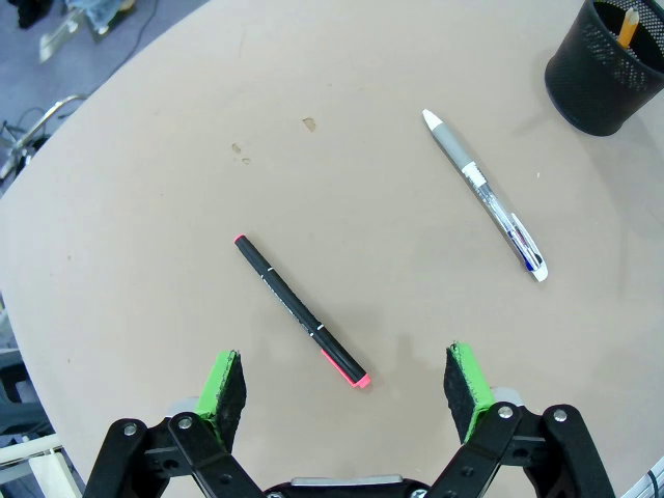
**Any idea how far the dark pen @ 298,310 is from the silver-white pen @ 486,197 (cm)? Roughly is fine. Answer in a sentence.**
The distance of the dark pen @ 298,310 from the silver-white pen @ 486,197 is about 15 cm.

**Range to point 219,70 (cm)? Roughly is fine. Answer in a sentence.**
Along the camera's viewing axis, point 219,70 is 28 cm out.

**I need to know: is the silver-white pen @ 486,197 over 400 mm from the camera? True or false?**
False

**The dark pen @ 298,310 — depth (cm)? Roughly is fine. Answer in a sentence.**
Relative to the camera, the dark pen @ 298,310 sits at a depth of 24 cm.

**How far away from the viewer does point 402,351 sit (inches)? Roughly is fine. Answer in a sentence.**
The z-distance from the camera to point 402,351 is 9 in.

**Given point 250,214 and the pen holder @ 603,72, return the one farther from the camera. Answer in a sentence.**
Out of point 250,214 and the pen holder @ 603,72, the one further from the camera is point 250,214.

